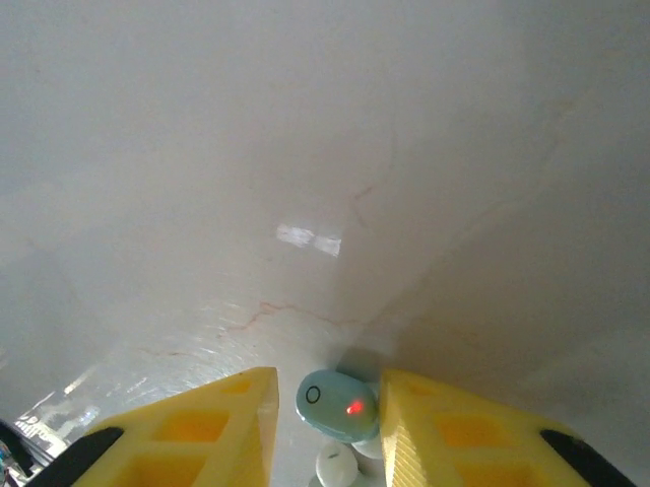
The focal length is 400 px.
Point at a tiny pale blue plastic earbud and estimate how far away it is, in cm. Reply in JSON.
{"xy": [335, 403], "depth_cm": 9.5}
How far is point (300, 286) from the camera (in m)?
0.097
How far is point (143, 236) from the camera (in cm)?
12.0
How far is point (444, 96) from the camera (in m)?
0.062
